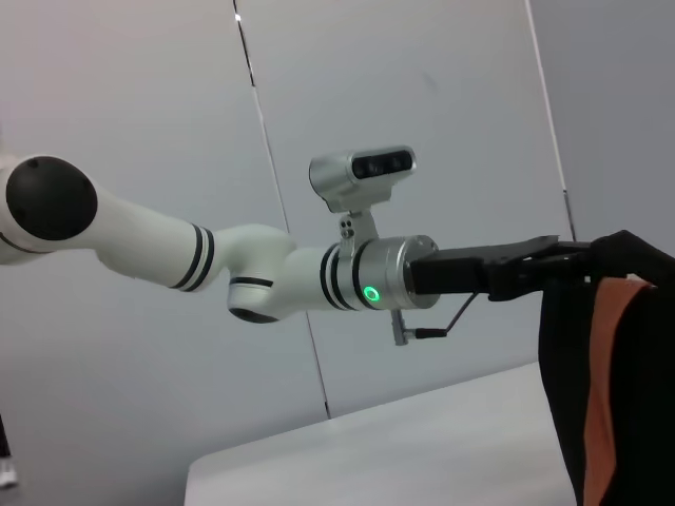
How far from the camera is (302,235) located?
85.7 cm

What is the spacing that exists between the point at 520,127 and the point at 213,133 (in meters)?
0.42

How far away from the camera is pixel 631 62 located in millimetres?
753

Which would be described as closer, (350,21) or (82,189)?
(82,189)

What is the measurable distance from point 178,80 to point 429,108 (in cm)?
33.7

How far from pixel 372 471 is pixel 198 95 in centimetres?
51.5

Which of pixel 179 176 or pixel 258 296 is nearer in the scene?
pixel 258 296

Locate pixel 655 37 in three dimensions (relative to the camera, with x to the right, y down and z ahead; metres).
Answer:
(0.341, -0.239, 0.708)

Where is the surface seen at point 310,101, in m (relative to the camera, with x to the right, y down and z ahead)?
(-0.046, -0.205, 0.858)

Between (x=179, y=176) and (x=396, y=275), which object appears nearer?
(x=396, y=275)

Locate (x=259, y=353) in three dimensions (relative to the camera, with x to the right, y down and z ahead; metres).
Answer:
(-0.113, 0.132, 0.853)

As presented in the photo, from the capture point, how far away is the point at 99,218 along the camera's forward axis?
0.48 meters

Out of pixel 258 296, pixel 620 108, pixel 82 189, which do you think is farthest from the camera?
pixel 620 108

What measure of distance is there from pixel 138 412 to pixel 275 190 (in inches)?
13.32

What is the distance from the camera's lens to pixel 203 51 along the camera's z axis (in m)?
0.84

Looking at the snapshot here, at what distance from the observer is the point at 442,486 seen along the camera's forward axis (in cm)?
57.4

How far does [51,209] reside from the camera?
45.4 centimetres

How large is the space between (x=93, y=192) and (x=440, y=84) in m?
0.55

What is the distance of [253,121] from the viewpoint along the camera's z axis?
84.6cm

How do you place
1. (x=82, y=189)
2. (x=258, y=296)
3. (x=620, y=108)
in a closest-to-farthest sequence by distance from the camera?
(x=82, y=189) < (x=258, y=296) < (x=620, y=108)

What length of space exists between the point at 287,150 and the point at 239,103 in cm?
8.6

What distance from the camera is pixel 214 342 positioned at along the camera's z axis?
84.3 cm

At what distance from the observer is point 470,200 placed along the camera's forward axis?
897mm
